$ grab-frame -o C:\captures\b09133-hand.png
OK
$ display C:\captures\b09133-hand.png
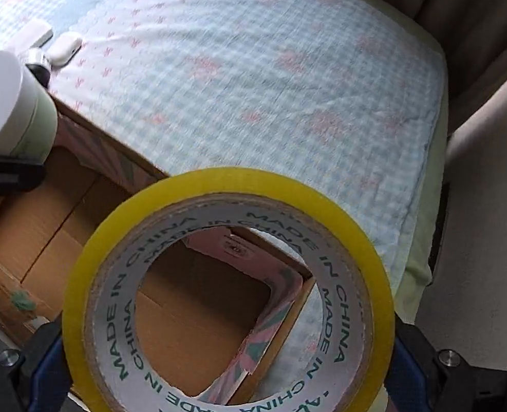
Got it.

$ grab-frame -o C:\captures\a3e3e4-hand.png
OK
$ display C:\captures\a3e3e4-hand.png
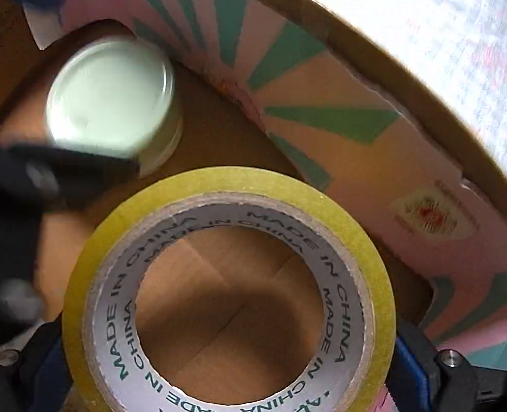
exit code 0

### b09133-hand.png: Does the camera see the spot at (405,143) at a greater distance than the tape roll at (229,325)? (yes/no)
yes

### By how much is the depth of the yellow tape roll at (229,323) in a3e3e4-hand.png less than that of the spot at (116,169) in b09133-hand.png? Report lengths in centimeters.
10.9cm

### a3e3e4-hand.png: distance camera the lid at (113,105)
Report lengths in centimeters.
approx. 13.6cm

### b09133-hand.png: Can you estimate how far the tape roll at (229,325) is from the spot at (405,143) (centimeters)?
approx. 33.1cm

